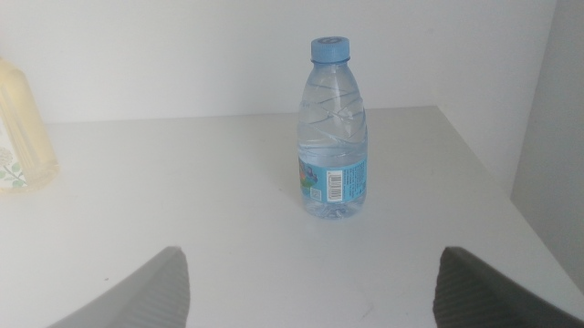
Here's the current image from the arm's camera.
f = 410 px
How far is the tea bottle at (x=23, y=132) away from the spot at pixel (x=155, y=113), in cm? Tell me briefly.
Looks like 21.7 cm.
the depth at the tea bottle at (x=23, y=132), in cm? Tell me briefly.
Depth: 45.6 cm.
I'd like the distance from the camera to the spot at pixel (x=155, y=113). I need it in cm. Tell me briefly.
65.2 cm, roughly.
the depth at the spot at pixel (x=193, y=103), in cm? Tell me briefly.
Looks like 64.3 cm.
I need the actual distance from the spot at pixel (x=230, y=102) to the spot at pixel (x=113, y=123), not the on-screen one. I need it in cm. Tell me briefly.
Somewhere around 18.7 cm.
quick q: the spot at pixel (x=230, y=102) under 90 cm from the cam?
Yes.
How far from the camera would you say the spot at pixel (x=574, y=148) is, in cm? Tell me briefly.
Depth: 52.6 cm.
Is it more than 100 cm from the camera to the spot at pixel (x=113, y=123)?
No.
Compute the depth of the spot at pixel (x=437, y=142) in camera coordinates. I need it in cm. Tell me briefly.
53.4 cm from the camera.
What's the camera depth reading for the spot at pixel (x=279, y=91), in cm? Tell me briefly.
Roughly 63.1 cm.
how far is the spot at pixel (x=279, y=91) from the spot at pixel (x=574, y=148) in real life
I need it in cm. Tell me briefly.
roughly 40.2 cm
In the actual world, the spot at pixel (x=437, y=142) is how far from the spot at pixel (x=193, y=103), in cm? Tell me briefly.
Just about 36.3 cm.
